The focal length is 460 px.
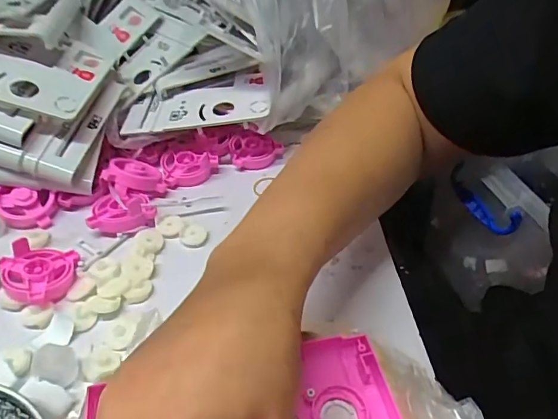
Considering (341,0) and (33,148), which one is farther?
(341,0)

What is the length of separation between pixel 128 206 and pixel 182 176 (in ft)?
0.240

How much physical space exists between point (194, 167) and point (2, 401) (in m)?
0.249

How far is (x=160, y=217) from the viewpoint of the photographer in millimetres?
401

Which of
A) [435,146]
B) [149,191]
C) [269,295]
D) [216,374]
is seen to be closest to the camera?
[216,374]

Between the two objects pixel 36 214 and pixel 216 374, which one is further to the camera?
pixel 36 214

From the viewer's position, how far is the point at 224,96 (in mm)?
446

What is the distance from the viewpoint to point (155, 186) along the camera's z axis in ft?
1.371

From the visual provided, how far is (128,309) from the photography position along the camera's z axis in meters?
0.336

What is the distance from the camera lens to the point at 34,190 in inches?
15.56

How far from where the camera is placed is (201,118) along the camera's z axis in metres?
0.432

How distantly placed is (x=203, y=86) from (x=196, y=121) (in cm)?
5.3

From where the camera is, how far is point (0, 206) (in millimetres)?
383

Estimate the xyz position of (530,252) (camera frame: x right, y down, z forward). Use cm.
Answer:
(38.7, 6.7, 70.4)

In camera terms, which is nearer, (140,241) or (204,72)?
(140,241)

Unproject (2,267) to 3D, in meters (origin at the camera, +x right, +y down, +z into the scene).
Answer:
(-0.208, 0.043, 0.343)

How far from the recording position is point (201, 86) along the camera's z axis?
0.462 metres

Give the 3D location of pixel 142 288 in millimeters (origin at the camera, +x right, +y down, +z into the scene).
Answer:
(-104, 60, 348)

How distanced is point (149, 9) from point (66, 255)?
0.298 metres

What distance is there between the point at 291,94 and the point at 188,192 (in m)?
0.142

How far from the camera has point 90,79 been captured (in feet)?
1.344

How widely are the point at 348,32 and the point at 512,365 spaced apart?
34.3 centimetres

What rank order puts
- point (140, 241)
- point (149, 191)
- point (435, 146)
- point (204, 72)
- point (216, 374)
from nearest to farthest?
point (216, 374)
point (435, 146)
point (140, 241)
point (149, 191)
point (204, 72)
